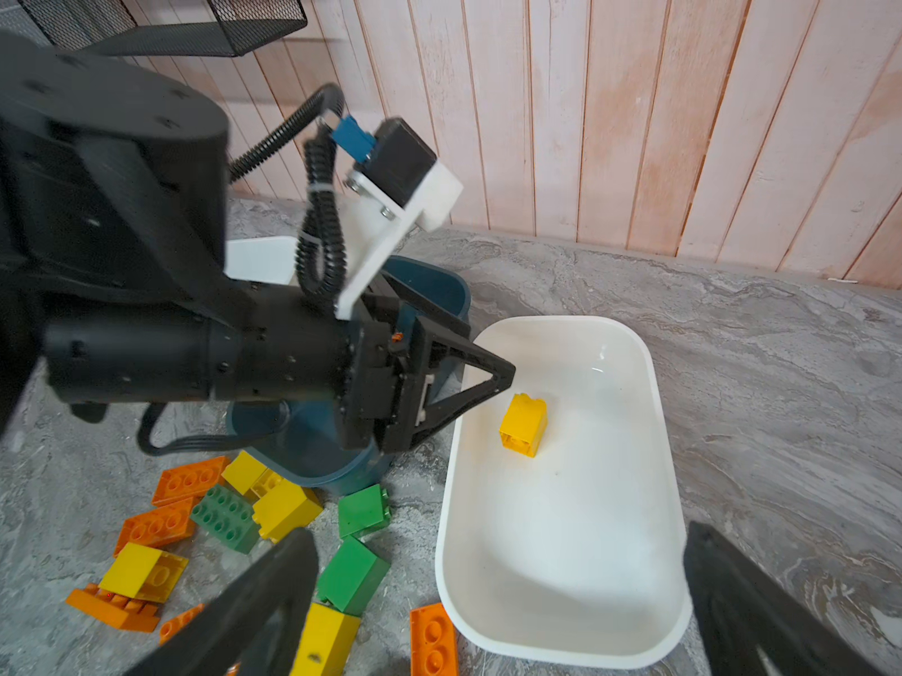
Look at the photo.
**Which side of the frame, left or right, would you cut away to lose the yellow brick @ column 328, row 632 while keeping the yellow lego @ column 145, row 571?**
right

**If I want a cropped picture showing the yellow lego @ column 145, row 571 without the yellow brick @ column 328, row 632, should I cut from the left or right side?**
right

